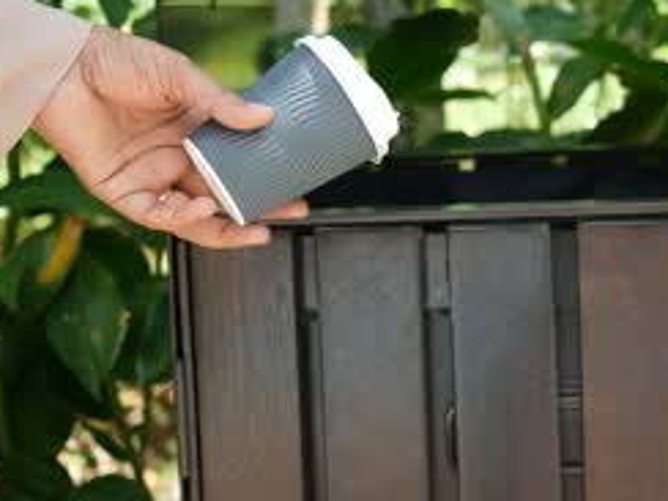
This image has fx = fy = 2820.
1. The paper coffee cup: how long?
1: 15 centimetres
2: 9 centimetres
2: 9 centimetres
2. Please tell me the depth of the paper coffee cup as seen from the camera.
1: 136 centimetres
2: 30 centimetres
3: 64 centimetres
1: 136 centimetres
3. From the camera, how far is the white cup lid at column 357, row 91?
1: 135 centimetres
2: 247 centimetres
1: 135 centimetres
